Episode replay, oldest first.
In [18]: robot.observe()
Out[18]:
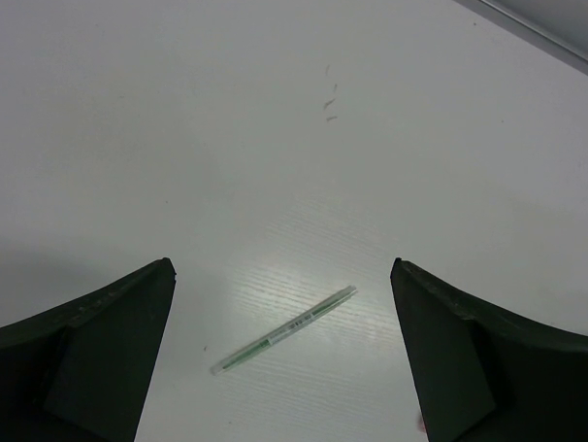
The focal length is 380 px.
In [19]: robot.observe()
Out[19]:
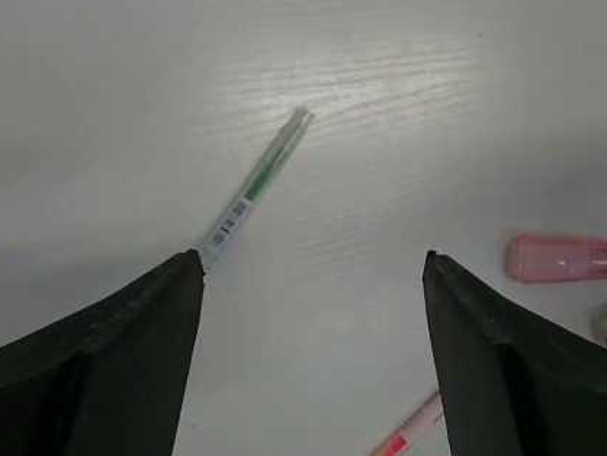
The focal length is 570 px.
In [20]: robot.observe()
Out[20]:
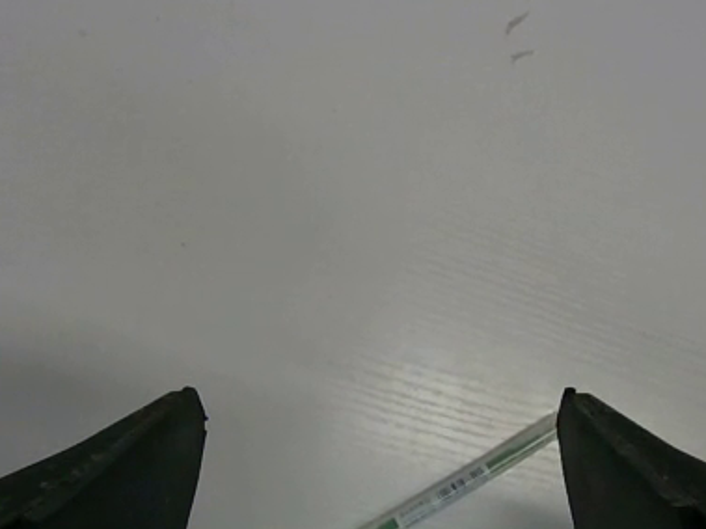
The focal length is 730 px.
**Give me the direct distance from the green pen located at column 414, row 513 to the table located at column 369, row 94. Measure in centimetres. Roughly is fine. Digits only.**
20

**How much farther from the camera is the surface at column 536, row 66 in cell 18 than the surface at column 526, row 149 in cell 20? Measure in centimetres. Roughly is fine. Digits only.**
15

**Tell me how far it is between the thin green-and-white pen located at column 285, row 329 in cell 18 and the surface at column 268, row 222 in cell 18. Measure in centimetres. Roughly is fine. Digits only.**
10

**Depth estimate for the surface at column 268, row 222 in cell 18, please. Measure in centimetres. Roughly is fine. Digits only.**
37

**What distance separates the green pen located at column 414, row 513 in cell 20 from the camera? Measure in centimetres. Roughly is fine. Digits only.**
32

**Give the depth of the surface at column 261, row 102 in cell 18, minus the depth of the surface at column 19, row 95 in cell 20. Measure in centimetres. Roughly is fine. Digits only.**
5

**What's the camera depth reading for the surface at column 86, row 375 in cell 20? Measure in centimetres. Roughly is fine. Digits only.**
32

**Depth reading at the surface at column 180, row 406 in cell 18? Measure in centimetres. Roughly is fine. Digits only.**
32

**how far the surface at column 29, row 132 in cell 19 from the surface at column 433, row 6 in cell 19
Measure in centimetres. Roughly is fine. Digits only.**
20

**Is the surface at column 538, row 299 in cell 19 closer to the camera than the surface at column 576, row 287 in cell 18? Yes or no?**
yes

